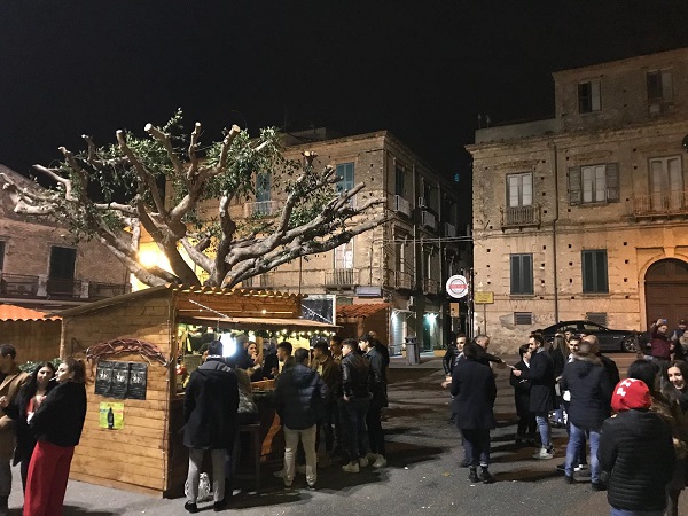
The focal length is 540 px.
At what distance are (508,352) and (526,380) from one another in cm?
1620

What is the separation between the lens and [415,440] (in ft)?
29.2

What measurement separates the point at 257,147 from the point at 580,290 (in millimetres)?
15684

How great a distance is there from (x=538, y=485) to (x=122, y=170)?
39.0 ft

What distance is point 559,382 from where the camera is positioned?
25.0ft

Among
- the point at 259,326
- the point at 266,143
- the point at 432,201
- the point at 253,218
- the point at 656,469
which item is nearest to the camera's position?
the point at 656,469

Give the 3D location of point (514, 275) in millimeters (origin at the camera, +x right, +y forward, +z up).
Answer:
(7426, 23562, -775)

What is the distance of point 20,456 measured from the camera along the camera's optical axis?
559 centimetres

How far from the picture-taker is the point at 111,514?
18.8ft

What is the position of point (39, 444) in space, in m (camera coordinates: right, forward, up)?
(-2.80, 4.97, -1.71)

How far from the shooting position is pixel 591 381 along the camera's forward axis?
236 inches

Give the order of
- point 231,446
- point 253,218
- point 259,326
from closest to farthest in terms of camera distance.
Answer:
point 231,446
point 259,326
point 253,218

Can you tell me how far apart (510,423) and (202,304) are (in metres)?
6.14

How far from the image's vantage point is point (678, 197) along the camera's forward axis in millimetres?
20953

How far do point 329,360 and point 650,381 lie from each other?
4.26 metres

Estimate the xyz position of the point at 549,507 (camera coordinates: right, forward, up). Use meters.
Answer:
(2.18, 5.72, -2.64)

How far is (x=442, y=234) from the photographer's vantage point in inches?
1288

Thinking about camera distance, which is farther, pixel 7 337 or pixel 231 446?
pixel 7 337

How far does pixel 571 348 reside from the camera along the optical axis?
22.0 feet

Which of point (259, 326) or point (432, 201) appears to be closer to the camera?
point (259, 326)

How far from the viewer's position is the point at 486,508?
5746 millimetres

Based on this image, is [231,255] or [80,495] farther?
[231,255]

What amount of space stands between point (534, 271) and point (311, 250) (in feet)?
43.1
